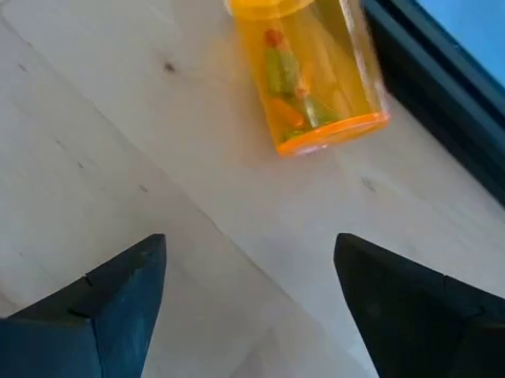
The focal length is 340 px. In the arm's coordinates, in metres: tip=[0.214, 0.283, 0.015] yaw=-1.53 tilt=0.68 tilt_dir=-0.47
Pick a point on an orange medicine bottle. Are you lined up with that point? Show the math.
Orange medicine bottle: pixel (290, 71)
Where the gripper would land, going straight down: (222, 254)
Offset right in the image: about 0.014 m
Offset up in the image: about 0.061 m
Image right, in the arm's axes = (cos(yaw), sin(yaw)) = (cos(-1.53), sin(-1.53)) = (0.041, -0.999)
Image up, in the arm's axes = (-sin(yaw), cos(yaw)) = (0.999, 0.041)
Move = offset right * image right + offset up * image up = 0.014 * (0.041, -0.999) + 0.061 * (0.999, 0.041) = (0.062, -0.011) m
Goal = tip + move = (0.214, 0.283) + (0.062, -0.011) = (0.276, 0.272) m
Distance to move = sqrt(0.062^2 + (-0.011)^2) = 0.063 m
Lined up (within 0.02 m)? 0.063 >= 0.02, so no
